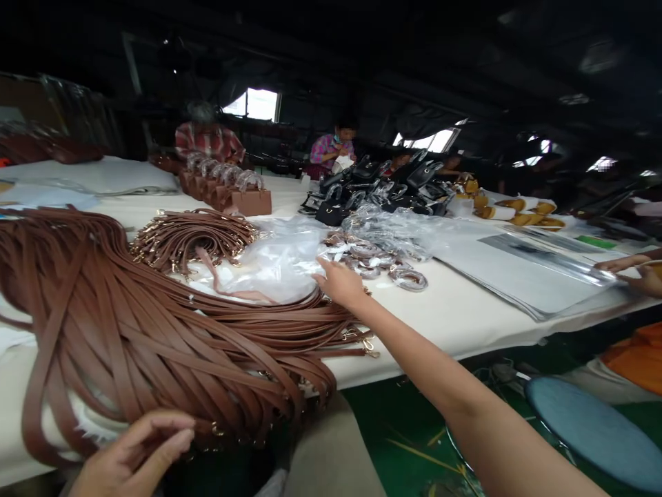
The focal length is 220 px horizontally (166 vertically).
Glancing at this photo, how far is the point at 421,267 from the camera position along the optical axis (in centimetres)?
79.9

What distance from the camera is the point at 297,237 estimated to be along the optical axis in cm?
64.2

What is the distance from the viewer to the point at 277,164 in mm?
2821

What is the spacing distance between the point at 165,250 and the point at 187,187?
0.695 metres

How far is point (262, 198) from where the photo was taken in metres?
0.874

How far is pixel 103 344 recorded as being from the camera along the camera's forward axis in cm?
28.4

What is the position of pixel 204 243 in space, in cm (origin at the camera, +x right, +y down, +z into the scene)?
(-37.3, -2.1, 58.9)

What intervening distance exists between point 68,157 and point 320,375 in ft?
5.429

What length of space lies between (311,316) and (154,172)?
139.6 centimetres

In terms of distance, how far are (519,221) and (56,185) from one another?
111.99 inches

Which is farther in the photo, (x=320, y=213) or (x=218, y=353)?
(x=320, y=213)

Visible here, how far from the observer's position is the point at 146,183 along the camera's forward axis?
94.3cm

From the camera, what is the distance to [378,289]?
0.632 m

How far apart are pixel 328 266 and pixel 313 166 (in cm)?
178.1

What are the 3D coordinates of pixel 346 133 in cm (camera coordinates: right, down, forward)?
(10.1, -112.1, 159.1)

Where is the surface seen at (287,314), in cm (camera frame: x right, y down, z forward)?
(-8.3, 16.5, 39.8)

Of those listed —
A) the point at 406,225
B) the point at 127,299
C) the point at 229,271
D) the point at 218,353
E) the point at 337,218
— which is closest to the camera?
the point at 218,353

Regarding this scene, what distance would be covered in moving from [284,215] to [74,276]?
0.709 metres

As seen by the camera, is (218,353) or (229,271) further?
(229,271)

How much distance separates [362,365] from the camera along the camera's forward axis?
42.5 centimetres

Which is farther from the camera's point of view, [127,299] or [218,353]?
[127,299]

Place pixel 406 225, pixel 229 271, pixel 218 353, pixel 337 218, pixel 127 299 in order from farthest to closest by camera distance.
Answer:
1. pixel 337 218
2. pixel 406 225
3. pixel 229 271
4. pixel 127 299
5. pixel 218 353

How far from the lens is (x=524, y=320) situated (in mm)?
680
